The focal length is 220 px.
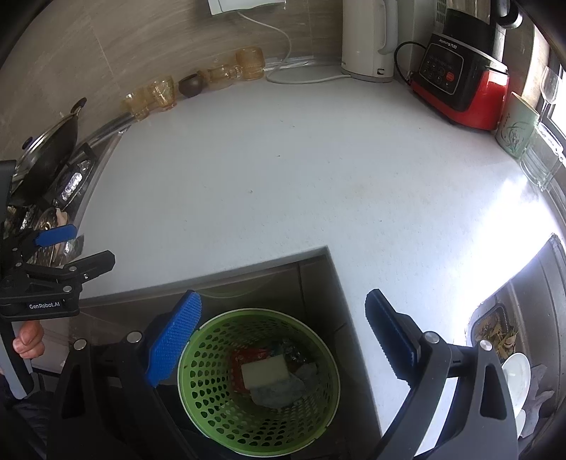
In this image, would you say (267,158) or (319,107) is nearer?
(267,158)

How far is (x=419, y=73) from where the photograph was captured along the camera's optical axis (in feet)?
1.075

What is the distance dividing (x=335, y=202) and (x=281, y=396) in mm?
434

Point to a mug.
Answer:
(517,131)

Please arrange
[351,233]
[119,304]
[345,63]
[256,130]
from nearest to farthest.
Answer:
1. [351,233]
2. [119,304]
3. [256,130]
4. [345,63]

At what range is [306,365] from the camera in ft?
1.382

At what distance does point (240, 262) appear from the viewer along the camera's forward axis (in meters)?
0.211

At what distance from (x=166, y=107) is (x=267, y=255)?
54.0 centimetres

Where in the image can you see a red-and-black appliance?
(460, 81)

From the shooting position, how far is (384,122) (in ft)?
1.026

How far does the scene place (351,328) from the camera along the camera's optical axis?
0.167 meters

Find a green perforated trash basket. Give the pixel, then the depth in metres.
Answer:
[198, 400], 0.287 metres

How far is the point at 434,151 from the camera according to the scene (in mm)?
265

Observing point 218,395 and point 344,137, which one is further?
point 218,395

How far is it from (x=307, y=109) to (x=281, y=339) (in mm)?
497

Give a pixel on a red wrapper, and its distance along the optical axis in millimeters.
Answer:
(239,359), 447 millimeters

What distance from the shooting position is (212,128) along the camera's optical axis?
14.09 inches

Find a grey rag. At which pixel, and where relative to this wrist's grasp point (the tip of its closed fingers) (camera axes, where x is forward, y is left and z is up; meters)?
[279, 393], offset (0.261, 0.007, -0.319)

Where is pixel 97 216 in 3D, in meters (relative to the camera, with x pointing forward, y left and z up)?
(0.288, 0.335, 0.031)

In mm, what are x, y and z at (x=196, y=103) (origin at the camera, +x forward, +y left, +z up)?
(448, 216, 328)

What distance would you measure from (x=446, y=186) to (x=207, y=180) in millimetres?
328

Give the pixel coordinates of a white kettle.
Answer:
(368, 39)

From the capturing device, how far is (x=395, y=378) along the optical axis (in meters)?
0.136
